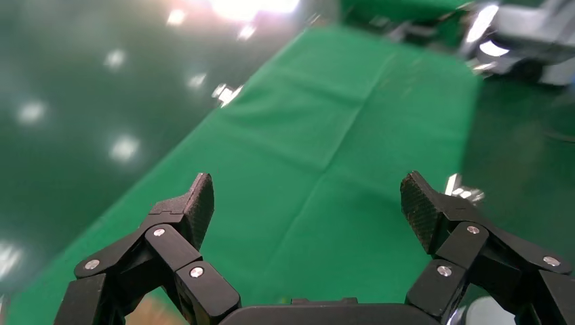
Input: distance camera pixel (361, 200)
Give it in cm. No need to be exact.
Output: 60 cm.
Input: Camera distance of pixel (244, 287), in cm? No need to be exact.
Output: 49 cm.
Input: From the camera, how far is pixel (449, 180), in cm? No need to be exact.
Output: 63 cm.
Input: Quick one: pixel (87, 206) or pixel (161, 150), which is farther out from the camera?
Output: Pixel (161, 150).
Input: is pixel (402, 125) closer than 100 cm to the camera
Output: Yes.
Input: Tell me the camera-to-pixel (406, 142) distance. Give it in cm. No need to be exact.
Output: 70 cm.
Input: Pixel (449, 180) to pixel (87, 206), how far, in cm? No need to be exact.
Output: 74 cm.
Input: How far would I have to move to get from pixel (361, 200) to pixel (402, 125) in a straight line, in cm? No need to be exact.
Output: 26 cm.
